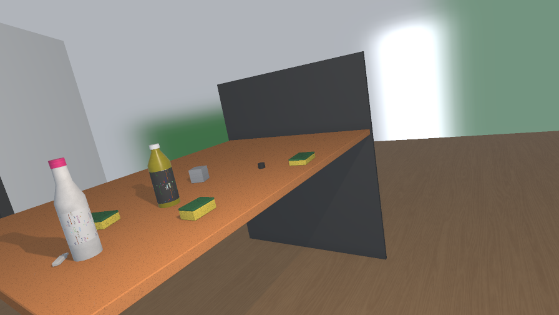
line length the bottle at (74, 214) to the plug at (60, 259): 4.8 inches
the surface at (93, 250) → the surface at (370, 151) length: 55.8 inches
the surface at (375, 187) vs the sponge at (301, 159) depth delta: 23.7 inches
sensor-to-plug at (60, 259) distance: 27.0 inches
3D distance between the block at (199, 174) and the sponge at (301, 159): 15.8 inches
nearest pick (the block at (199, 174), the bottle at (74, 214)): the bottle
